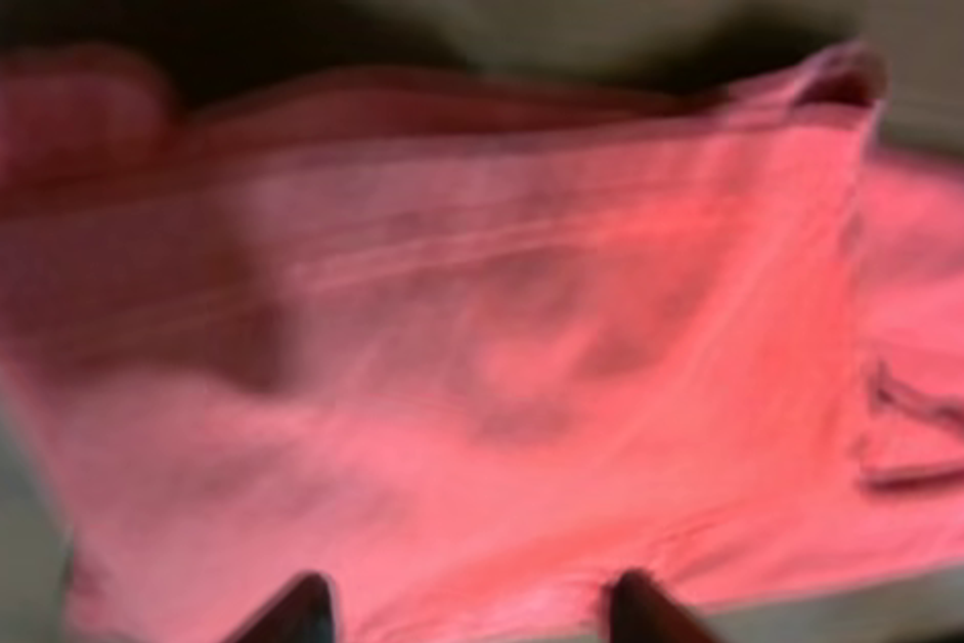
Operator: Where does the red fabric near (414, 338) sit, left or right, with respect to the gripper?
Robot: left
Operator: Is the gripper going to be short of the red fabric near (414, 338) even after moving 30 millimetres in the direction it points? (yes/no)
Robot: yes
